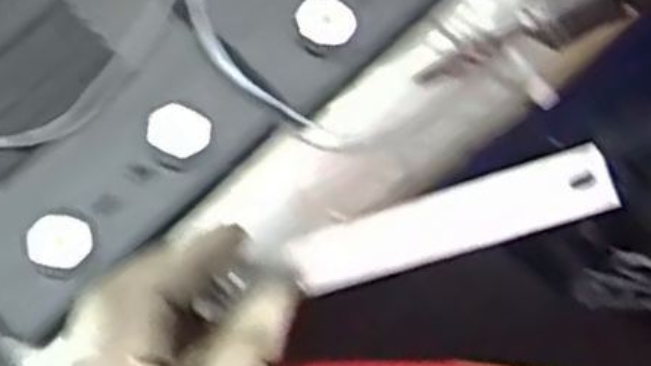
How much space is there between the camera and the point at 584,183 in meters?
0.313

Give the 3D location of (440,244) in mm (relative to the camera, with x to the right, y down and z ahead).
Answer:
(40, 21, 338)

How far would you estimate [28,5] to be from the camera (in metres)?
0.447

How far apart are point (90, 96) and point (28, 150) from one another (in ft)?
0.121

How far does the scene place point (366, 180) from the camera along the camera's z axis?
0.449 meters

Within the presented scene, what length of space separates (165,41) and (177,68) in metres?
0.015

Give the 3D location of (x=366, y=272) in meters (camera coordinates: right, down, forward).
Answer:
(0.015, 0.032, 0.347)

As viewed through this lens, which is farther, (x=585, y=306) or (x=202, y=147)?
(x=585, y=306)

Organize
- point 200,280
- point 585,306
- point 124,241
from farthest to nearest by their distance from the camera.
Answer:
1. point 585,306
2. point 124,241
3. point 200,280

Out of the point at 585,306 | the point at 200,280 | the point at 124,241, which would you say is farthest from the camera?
the point at 585,306

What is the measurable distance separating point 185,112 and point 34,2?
0.321 feet

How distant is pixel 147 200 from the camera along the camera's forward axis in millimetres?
423

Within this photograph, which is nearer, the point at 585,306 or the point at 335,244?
the point at 335,244

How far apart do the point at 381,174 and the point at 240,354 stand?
14.2 centimetres

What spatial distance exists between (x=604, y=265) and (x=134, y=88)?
73.1 centimetres

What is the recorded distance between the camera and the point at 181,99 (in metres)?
0.431

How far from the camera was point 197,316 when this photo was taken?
0.344 meters

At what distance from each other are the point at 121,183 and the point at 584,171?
0.208 metres

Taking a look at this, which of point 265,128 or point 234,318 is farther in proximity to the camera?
point 265,128

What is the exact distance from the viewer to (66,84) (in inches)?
17.26

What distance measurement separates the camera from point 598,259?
104.7cm

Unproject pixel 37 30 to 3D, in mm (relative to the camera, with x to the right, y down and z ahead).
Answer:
(-135, -71, 439)

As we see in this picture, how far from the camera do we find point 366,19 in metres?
0.472
